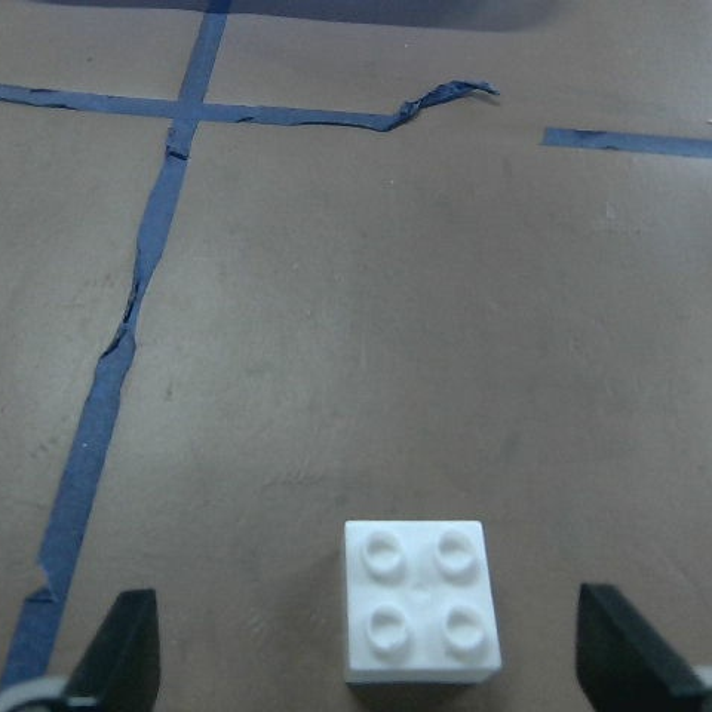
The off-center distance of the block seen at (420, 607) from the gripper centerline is 12 mm right.
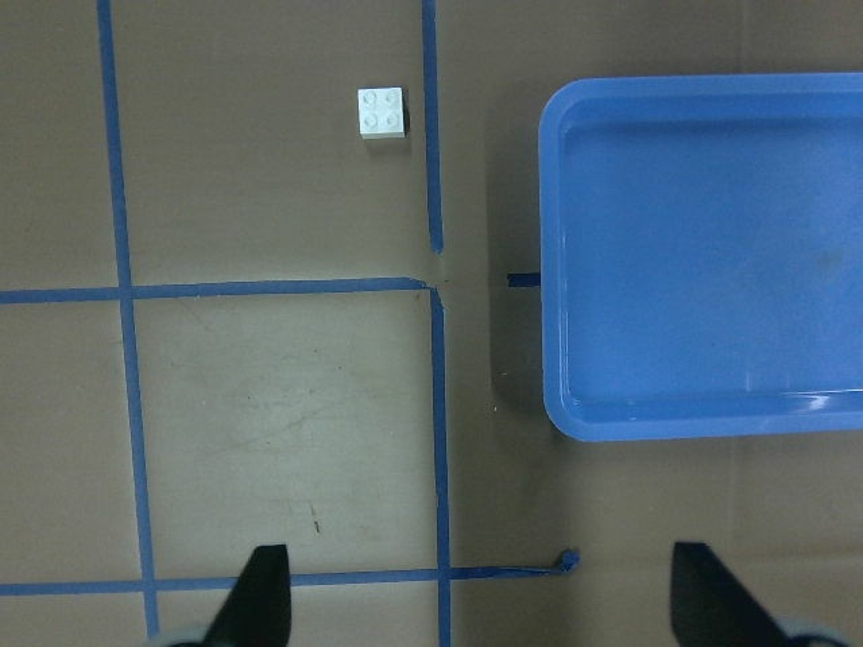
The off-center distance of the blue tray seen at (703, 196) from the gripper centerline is 194 mm right.
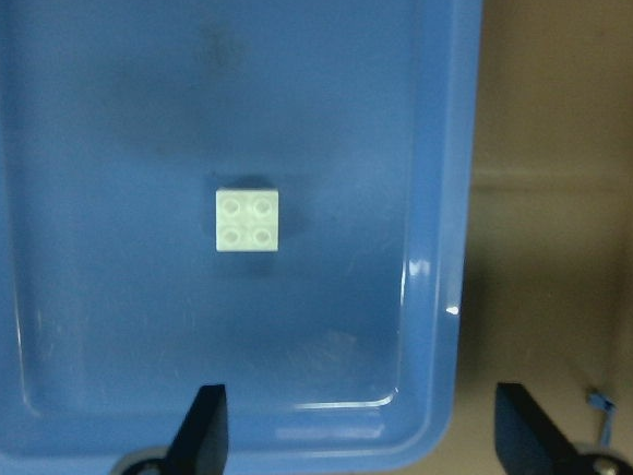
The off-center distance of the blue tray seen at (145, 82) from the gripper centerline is 107 mm left.
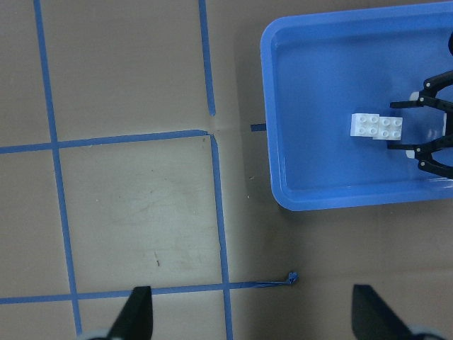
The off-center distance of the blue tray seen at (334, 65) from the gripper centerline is 138 mm right.
